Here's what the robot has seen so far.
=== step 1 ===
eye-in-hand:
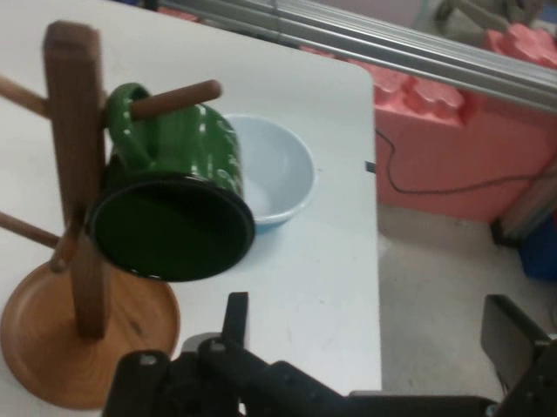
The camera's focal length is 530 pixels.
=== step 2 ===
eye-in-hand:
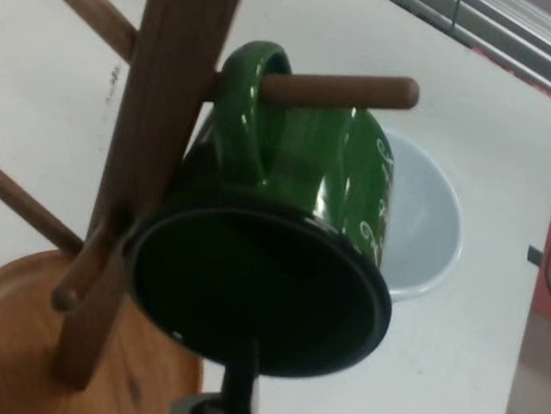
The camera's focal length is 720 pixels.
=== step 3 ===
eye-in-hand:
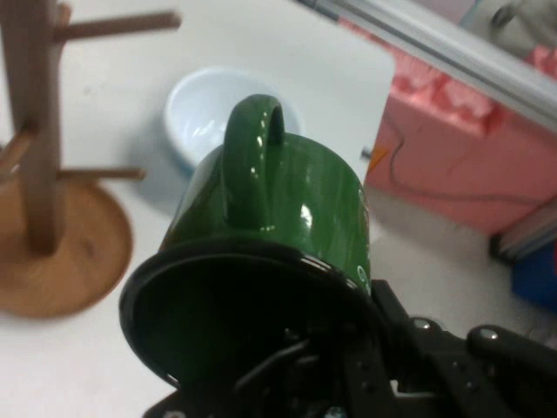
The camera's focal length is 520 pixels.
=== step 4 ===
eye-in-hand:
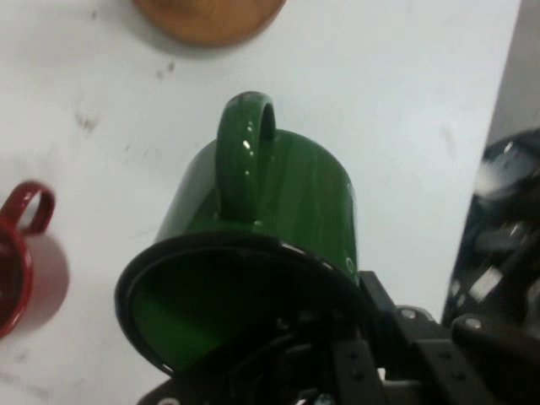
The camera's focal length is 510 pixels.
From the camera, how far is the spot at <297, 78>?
0.436 metres
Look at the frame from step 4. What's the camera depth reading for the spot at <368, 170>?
0.427 metres
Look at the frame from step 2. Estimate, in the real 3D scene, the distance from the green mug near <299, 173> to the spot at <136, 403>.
0.250 metres
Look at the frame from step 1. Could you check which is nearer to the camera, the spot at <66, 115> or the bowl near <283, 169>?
the spot at <66, 115>
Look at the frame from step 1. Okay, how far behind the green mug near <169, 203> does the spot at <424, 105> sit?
0.801 metres
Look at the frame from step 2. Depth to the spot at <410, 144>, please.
0.519 metres
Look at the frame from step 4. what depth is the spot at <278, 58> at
0.438 metres
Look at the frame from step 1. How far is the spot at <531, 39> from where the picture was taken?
1.080 metres
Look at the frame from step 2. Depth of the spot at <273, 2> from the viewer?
0.665 metres
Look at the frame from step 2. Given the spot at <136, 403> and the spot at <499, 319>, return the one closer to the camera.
the spot at <136, 403>
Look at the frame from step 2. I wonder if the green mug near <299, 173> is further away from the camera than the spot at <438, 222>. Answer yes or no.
no
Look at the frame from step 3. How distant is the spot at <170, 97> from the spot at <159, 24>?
0.277 metres
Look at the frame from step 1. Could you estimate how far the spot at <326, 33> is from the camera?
0.940 metres
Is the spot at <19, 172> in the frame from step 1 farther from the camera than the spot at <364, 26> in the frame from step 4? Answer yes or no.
yes
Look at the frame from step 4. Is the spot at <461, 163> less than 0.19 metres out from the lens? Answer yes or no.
no
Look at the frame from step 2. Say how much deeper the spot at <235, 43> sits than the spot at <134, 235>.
0.395 metres
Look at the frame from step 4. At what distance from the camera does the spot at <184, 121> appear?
0.427 metres
